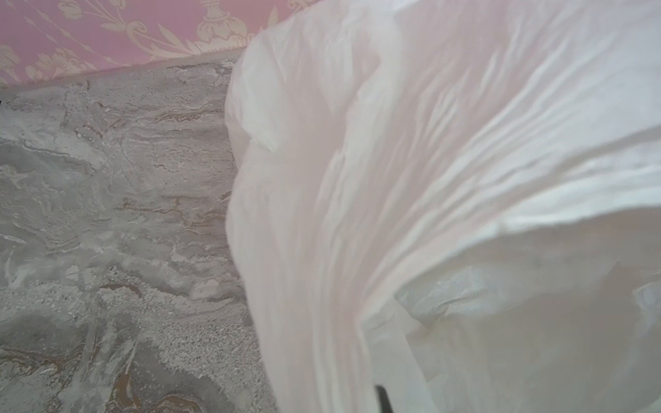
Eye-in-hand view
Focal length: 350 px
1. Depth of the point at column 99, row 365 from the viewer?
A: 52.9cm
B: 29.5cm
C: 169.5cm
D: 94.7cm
B
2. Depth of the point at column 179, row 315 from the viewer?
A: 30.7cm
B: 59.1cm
A
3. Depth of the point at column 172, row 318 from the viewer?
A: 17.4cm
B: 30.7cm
B
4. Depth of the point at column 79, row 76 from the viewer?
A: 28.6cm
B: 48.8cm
B
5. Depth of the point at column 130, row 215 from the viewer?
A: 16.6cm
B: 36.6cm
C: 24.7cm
B
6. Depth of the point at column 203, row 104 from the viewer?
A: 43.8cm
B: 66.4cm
A
